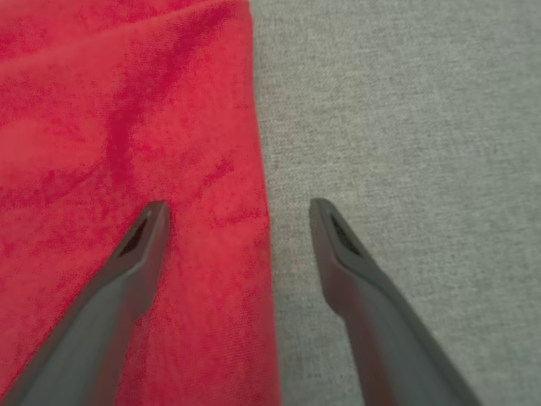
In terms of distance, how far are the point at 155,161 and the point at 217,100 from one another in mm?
29

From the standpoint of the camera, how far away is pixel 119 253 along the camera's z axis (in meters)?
0.08

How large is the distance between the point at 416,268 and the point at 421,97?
0.202ft

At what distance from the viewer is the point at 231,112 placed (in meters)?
0.11

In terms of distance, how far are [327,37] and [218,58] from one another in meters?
0.05

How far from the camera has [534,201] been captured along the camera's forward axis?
12.8cm

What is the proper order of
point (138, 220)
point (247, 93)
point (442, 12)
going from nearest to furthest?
1. point (138, 220)
2. point (247, 93)
3. point (442, 12)

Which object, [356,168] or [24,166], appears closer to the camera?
[24,166]

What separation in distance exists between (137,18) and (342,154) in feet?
0.27

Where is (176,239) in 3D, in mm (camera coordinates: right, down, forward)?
(-29, 11, 105)

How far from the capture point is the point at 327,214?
101mm

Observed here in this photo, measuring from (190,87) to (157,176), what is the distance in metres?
0.03

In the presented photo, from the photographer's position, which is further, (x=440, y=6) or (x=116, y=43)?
(x=440, y=6)

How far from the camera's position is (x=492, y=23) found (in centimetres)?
14.8

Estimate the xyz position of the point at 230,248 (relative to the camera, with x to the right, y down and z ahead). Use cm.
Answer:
(-1.2, 1.4, 10.5)

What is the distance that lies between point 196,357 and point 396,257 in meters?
0.07

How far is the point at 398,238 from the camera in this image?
11.7 centimetres

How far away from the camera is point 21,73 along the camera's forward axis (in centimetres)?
9.8

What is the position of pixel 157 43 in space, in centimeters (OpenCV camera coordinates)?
(-3.6, -5.1, 10.6)

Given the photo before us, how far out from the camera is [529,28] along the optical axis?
5.90 inches

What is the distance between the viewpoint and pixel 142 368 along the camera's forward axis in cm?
9.7

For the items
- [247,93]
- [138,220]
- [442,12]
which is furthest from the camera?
[442,12]

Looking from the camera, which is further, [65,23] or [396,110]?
[396,110]
